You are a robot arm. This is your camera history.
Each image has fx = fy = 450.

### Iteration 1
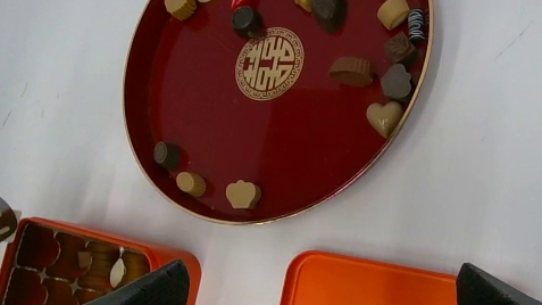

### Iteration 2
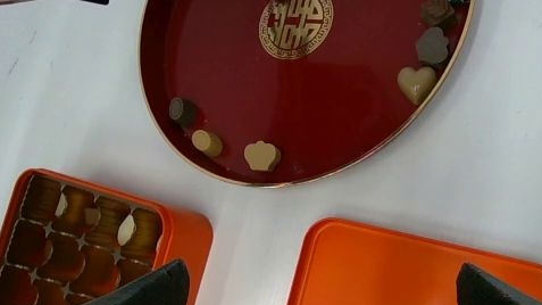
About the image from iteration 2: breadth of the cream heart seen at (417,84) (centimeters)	2.6
